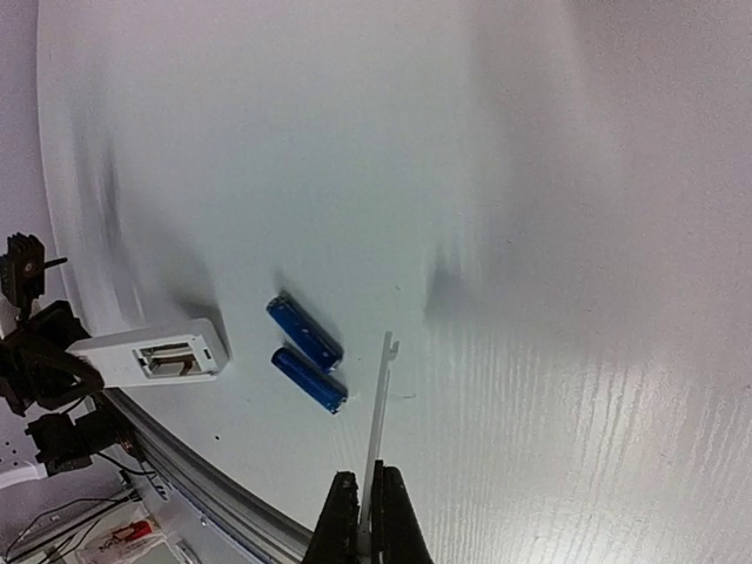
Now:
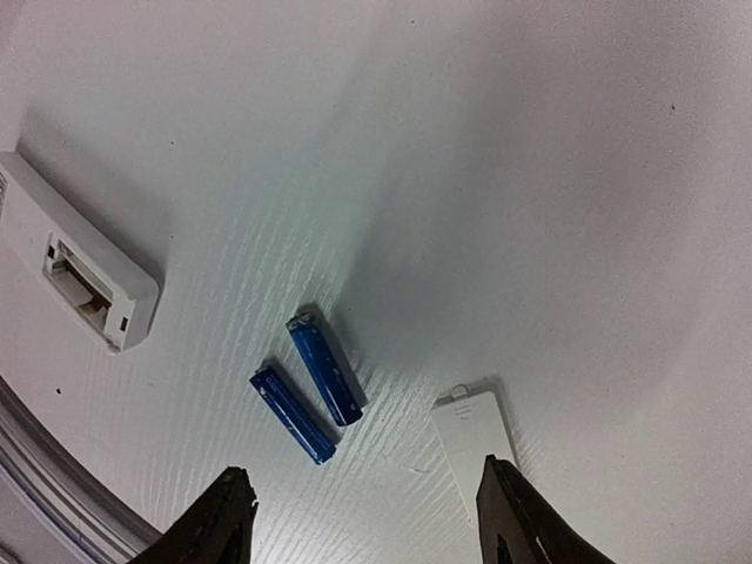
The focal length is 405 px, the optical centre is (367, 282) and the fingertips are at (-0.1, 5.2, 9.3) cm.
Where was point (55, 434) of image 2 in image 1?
[235, 478]
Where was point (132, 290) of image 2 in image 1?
[196, 331]
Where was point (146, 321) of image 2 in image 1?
[219, 344]
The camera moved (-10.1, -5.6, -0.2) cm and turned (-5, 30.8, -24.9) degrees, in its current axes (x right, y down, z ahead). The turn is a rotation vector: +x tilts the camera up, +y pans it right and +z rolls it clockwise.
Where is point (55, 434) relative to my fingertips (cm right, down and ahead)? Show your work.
In image 1: (235, 478)
Lens distortion: too large to triangulate
Depth by eye ≈ 20.4 cm
Right of the camera ≈ -21.1 cm
Down from the camera ≈ 10.2 cm
Offset = (right, down, depth) - fingertips = (-21.1, 10.2, 20.4) - (-0.1, 5.2, 9.3) = (-21.0, 5.0, 11.1) cm
If I closed now, would that point be between the fingertips? no
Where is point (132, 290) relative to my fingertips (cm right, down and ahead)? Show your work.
In image 1: (196, 331)
Lens distortion: large, but it mostly cancels out here
With the camera's turn undone = (196, 331) rotated by (5, -30.8, 24.9) degrees = (-176, 128)
Disparity in x = -176 - 132 = -308 px
Pixels from centre = -176 - 367 = -543 px
Depth = (focal length * move right - pixels from centre * move ahead) / disparity = (405 * (-10.1) - (-543) * (-0.2)) / (-308) = (-4090.5 - 108.6) / (-308) = -4199.1 / (-308) = 13.6 cm
Right of the camera ≈ -8.9 cm
Down from the camera ≈ 0.3 cm
Offset = (right, down, depth) - fingertips = (-8.9, 0.3, 13.6) - (-0.1, 5.2, 9.3) = (-8.8, -4.9, 4.3) cm
If I closed now, would that point be between the fingertips? no
